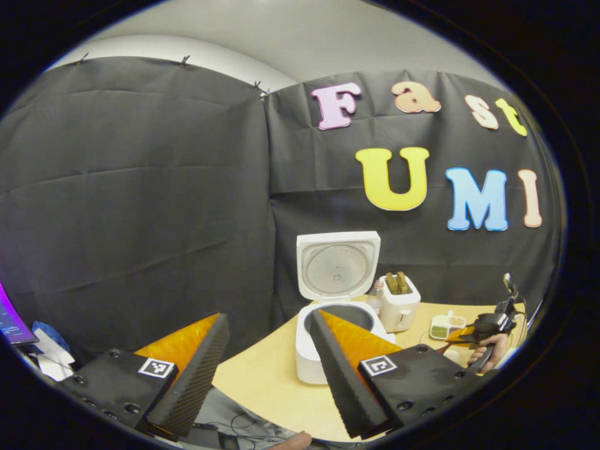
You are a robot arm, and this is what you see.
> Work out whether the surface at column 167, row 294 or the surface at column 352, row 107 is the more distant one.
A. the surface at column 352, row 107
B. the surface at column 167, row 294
A
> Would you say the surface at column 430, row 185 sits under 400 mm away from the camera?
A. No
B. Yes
A
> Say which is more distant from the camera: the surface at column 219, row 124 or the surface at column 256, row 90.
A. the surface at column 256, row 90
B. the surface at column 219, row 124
A
